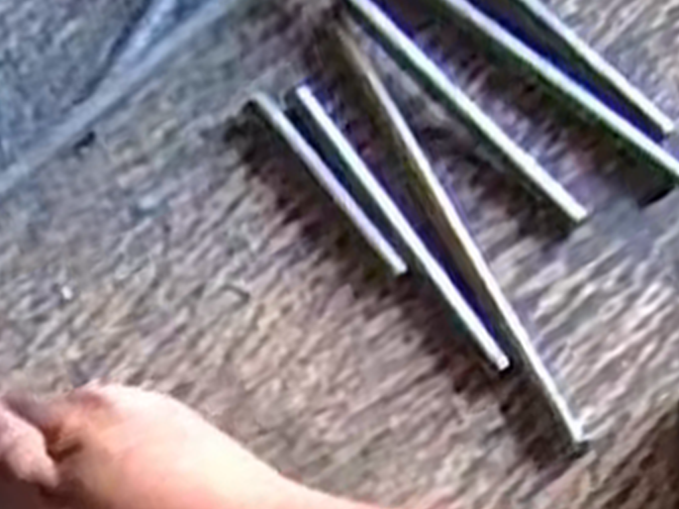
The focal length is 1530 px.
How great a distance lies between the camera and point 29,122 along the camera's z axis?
735 mm

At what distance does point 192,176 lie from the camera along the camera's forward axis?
72.8cm

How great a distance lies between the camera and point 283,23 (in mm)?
755

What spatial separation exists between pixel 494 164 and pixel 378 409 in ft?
0.425

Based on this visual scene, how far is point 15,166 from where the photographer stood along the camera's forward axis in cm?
72.1

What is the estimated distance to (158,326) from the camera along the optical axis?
0.700m

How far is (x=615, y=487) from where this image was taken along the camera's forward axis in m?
0.676

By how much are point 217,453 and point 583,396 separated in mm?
301

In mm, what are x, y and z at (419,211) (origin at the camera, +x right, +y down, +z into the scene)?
(37, -20, 712)

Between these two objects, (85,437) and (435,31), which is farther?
(435,31)

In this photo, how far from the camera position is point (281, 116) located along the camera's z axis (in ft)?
2.366

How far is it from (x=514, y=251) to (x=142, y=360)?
0.178m

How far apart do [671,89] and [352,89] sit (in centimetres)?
15.4

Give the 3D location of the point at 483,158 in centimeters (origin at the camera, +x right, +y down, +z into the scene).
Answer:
(6.8, -4.5, 72.4)

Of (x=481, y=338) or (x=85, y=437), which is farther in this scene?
(x=481, y=338)

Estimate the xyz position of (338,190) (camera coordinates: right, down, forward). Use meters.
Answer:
(0.000, -0.029, 0.711)

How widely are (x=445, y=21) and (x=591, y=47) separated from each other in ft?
0.234

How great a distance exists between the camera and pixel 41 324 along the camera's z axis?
2.303 ft

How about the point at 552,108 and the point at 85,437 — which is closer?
the point at 85,437

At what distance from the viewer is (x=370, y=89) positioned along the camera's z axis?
0.732 meters

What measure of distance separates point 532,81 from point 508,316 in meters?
0.118
